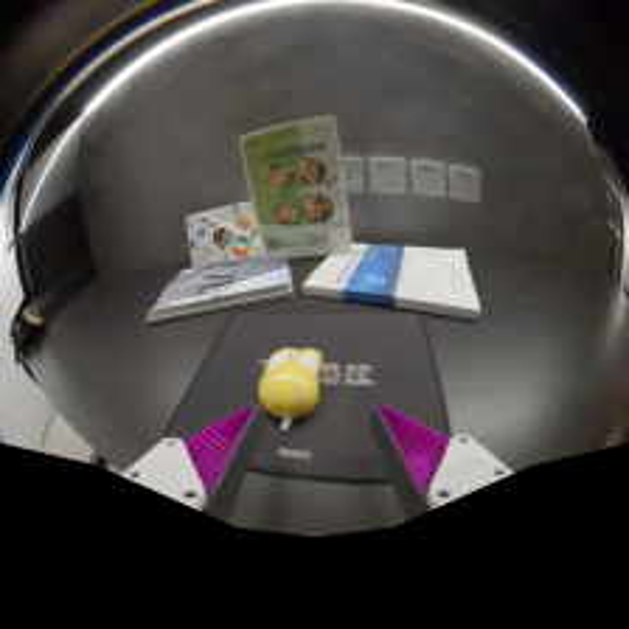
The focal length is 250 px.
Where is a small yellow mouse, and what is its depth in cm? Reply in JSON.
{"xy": [290, 388], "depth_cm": 21.5}
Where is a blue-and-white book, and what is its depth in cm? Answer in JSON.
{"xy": [388, 276], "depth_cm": 41.4}
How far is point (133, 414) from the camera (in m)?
0.23
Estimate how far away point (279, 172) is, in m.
0.46
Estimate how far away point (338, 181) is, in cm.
45.2
